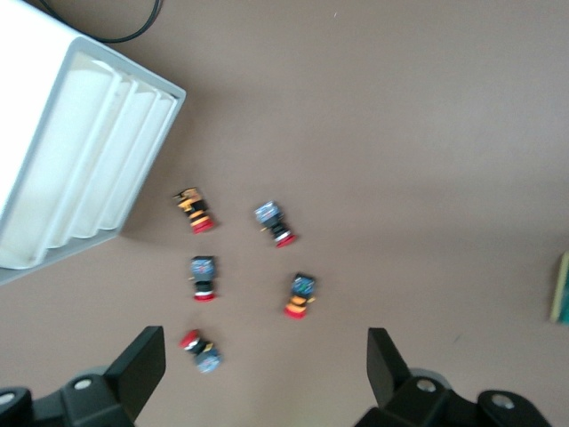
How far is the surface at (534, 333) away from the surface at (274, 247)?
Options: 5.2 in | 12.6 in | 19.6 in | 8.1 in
19.6 in
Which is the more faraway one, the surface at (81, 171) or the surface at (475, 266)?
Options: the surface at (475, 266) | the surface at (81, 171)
the surface at (475, 266)
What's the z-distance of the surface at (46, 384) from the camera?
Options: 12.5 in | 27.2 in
27.2 in
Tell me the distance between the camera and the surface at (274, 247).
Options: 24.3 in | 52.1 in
24.3 in
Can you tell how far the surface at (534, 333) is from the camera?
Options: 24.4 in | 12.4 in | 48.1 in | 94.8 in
24.4 in
